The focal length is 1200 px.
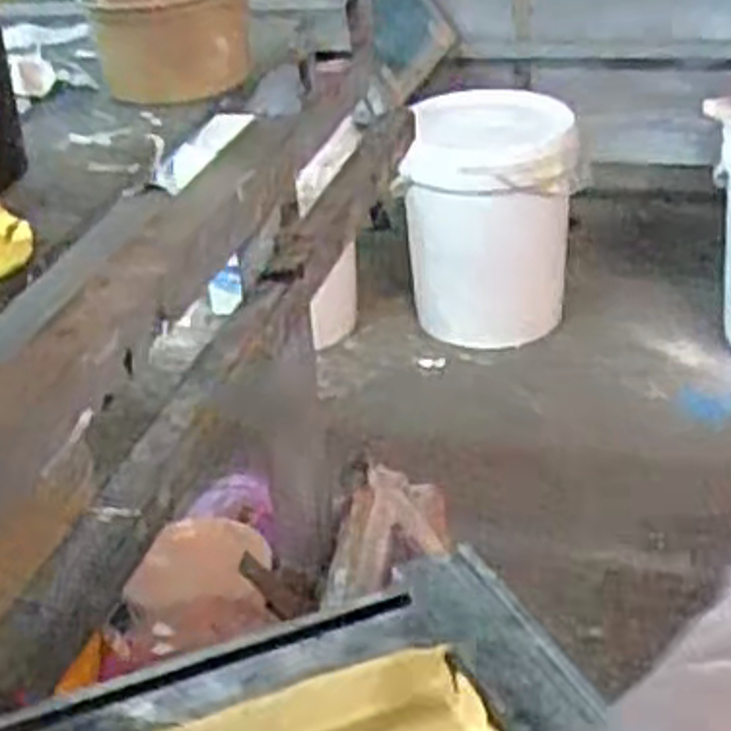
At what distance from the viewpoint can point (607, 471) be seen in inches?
81.73

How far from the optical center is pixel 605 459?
2.075 m

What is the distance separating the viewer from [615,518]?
2.041 m

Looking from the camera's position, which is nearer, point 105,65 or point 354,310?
point 105,65

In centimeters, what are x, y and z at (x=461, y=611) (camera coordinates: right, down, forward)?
(4.0, 10.2, 50.6)

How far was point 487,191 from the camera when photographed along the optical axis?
198.5 cm

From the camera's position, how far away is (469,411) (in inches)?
83.31

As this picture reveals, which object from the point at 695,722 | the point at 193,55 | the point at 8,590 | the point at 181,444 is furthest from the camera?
the point at 193,55

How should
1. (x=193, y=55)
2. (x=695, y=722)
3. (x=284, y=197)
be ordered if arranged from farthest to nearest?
1. (x=284, y=197)
2. (x=193, y=55)
3. (x=695, y=722)

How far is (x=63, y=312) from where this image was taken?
59.1 centimetres

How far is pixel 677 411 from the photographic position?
6.786 feet

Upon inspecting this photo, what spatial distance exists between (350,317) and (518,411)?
13.24 inches

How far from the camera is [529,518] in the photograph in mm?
2036

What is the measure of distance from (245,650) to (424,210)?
5.222 feet

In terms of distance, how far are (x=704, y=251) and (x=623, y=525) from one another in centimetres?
83.2

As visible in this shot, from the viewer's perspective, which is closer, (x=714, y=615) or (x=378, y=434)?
(x=714, y=615)

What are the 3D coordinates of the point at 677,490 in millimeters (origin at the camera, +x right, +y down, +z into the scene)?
(529, 212, 2084)

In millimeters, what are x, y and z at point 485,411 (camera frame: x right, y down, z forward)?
(208, 79, 2116)

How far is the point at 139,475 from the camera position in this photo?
24.46 inches

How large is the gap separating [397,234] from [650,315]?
0.548m

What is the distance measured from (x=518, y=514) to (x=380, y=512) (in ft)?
3.555

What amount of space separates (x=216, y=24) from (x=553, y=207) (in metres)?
1.348

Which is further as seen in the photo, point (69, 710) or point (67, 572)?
point (67, 572)
